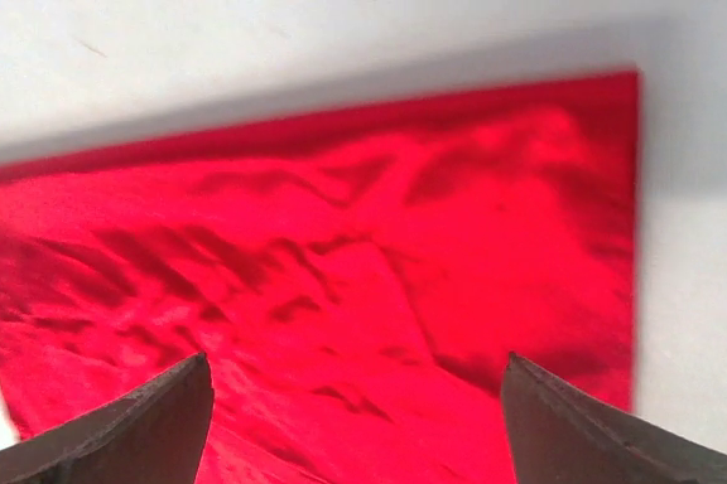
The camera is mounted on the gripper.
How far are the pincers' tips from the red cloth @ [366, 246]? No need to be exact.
74 mm, roughly.

